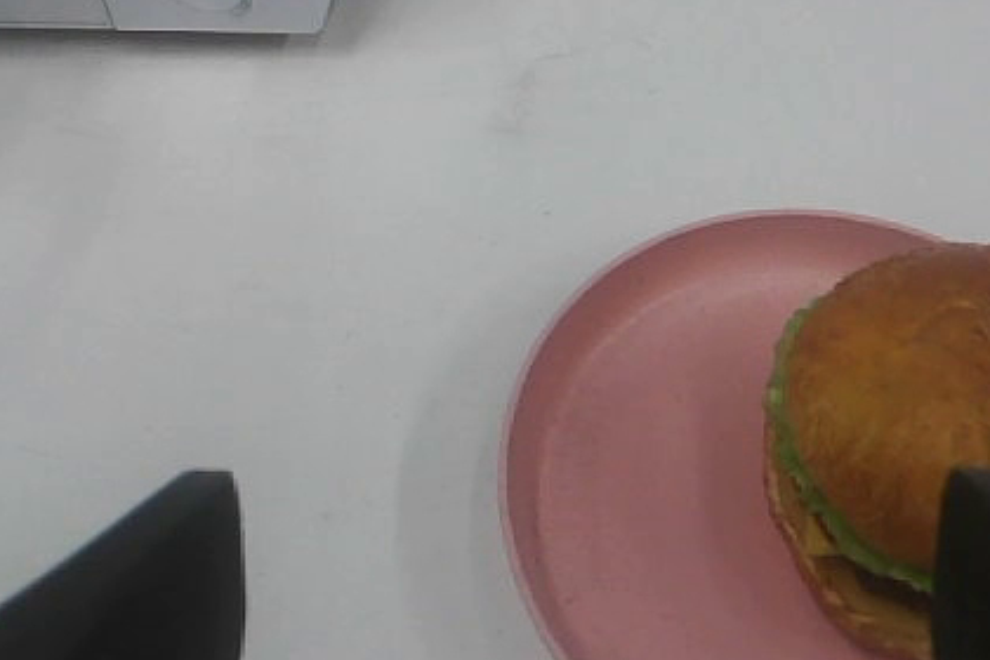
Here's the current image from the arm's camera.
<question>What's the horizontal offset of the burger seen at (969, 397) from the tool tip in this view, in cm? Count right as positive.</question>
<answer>10.0</answer>
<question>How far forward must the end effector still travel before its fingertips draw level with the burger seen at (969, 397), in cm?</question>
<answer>16.6</answer>
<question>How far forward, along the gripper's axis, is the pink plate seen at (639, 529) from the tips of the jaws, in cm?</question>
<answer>21.8</answer>
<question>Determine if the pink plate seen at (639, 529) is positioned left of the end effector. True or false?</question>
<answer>False</answer>
